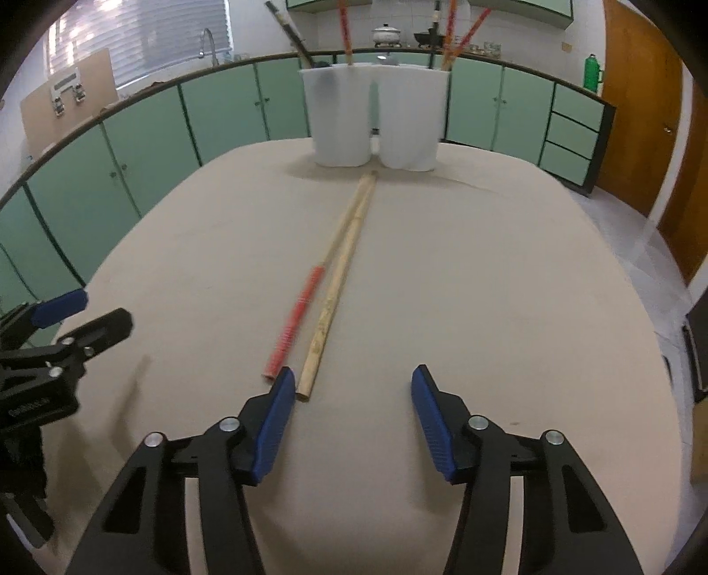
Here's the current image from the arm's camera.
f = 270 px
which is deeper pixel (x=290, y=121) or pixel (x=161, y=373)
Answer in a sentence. Pixel (x=290, y=121) is more distant.
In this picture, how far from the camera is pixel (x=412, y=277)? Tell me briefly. Depth: 6.7 inches.
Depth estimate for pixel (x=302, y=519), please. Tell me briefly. Depth: 3.4 inches.
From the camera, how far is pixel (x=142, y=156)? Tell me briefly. Close to 32.9 inches.
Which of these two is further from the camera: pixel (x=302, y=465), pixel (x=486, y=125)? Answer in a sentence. Pixel (x=486, y=125) is further.
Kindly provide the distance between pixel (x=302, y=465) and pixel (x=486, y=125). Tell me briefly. Somewhere around 81.9 inches.
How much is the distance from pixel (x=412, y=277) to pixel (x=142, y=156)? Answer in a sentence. They're about 54.3 inches apart.
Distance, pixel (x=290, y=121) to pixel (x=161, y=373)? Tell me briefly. approx 75.2 inches
